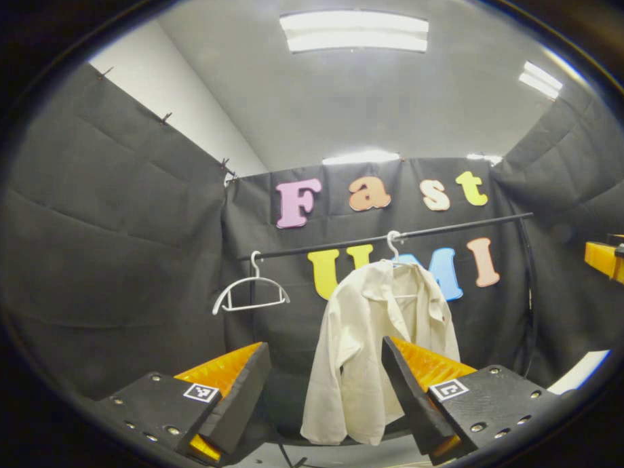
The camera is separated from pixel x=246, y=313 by 101.2 centimetres.
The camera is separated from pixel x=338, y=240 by 116.8 centimetres.
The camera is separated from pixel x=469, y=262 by 88.6 centimetres.
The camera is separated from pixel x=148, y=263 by 69.8 centimetres.
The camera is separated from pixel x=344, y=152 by 267.3 centimetres.
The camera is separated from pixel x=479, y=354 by 65.1 centimetres.
